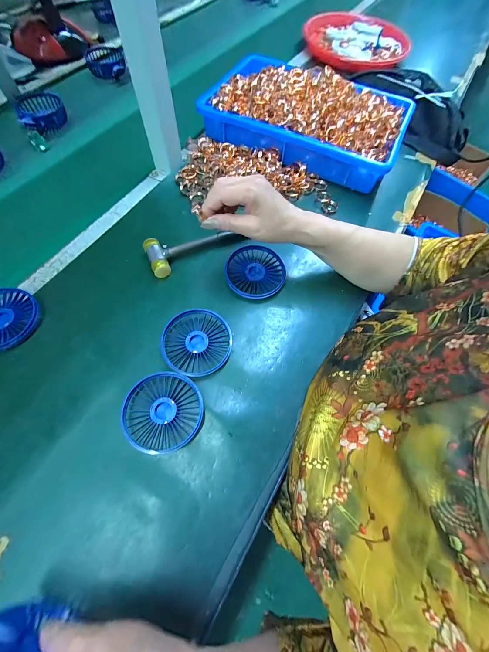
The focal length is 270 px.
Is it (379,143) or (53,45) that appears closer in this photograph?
(379,143)

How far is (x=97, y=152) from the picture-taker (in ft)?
1.673

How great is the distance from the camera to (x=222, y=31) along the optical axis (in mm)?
826

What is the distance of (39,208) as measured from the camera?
0.505 meters

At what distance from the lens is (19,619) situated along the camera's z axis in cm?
21.4

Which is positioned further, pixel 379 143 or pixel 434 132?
pixel 434 132

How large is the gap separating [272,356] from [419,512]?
0.218m

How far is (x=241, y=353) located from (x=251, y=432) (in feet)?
0.320

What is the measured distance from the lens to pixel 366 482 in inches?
7.79

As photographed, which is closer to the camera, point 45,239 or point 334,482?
point 334,482

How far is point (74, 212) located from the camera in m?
0.521

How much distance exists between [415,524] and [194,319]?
0.288 meters

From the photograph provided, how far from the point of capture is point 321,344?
363 millimetres

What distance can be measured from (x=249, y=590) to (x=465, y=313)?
988mm

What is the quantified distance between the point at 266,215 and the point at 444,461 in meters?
0.266

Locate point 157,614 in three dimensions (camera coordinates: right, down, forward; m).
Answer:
(-0.079, 0.263, 0.244)

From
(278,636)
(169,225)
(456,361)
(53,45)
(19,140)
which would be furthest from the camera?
(53,45)

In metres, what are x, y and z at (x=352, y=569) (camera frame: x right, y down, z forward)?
(0.071, 0.160, 0.176)

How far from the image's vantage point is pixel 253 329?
1.203 ft

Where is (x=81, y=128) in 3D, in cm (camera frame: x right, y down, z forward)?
(-32.3, -39.3, 53.1)

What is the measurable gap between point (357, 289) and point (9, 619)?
49.3 cm

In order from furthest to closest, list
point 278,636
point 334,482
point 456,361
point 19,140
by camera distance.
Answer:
point 19,140 > point 278,636 > point 334,482 > point 456,361

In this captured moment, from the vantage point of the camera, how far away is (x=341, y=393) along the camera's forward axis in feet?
0.836
